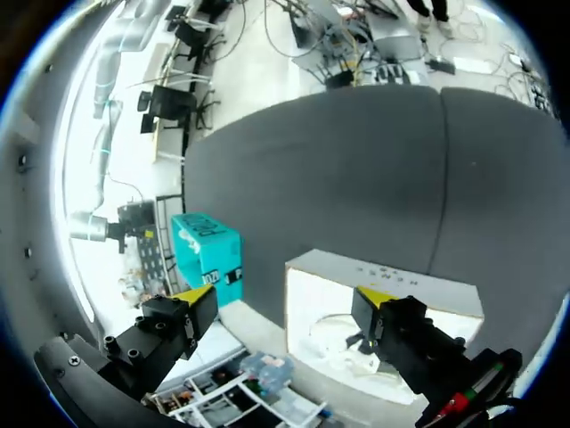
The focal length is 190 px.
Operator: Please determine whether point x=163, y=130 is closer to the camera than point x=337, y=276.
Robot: No
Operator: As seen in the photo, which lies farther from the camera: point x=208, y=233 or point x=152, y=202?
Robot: Point x=152, y=202, by depth.
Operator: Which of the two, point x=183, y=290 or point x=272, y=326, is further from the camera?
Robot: Point x=183, y=290 is further away.
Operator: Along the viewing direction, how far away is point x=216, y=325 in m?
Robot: The depth is 2.98 meters.
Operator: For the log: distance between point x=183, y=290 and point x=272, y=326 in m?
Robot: About 2.30 meters.
